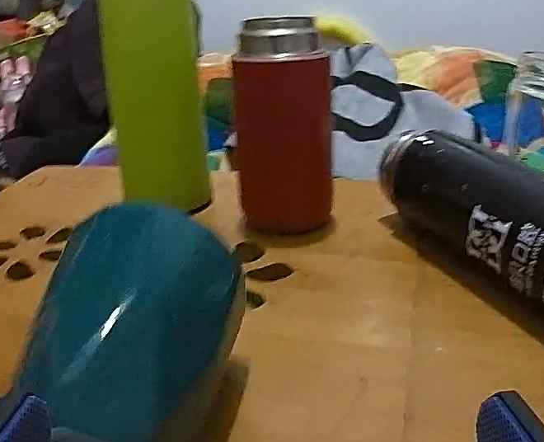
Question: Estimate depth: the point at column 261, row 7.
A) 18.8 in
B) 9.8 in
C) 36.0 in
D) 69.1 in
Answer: D

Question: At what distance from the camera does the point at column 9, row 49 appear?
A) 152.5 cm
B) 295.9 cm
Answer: A

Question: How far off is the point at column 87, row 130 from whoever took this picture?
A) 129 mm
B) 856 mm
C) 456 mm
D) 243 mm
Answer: B

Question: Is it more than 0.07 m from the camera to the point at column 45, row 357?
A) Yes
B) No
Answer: A

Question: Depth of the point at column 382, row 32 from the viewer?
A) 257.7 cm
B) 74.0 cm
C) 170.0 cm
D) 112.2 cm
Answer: C

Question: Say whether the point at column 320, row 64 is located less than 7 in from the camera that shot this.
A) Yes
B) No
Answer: B

